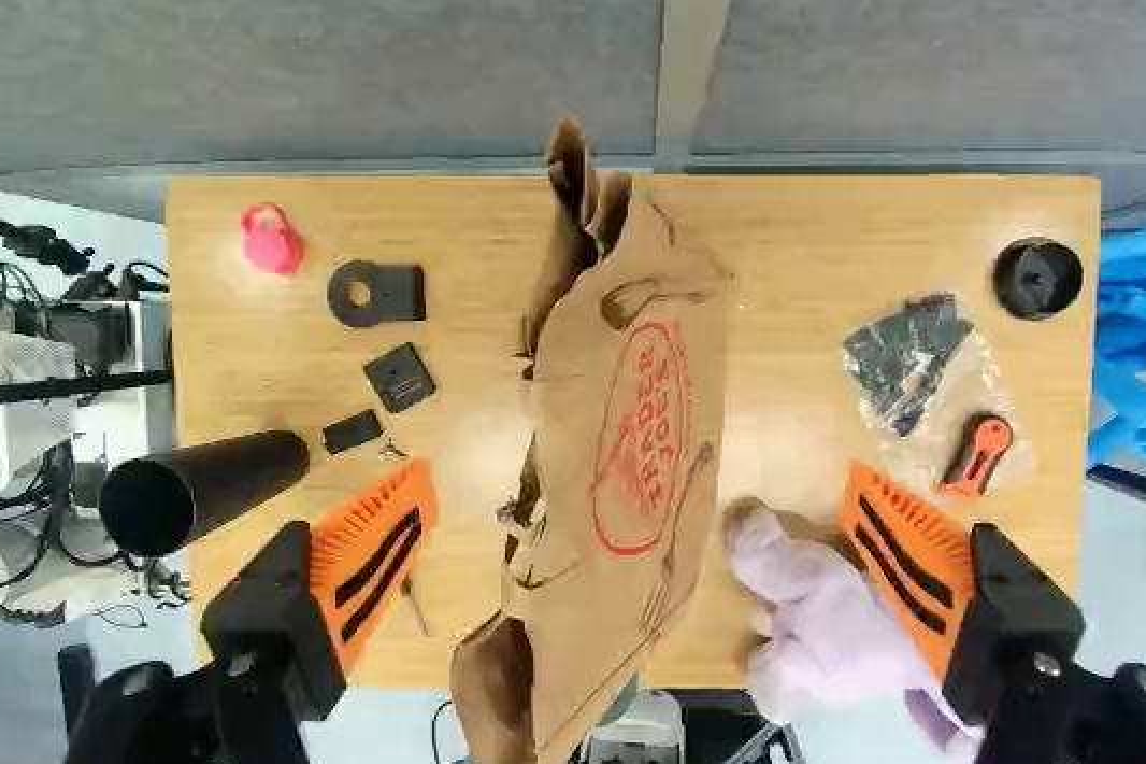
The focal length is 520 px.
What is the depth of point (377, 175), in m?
0.571
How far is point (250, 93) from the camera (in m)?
0.437
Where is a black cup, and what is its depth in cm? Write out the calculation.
Position in the image: (162, 502)
Edge pixels: (195, 445), (214, 527)
Apparent size = sqrt((214 - 195)**2 + (527 - 445)**2) = 84 px
Physical size ~ 7.5 cm
Depth = focal length * physical size / apparent size = 520 * 7.5 / 84 = 46.4 cm
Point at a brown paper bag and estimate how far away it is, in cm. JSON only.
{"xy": [607, 519], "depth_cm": 36.6}
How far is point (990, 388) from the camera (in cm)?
57.9
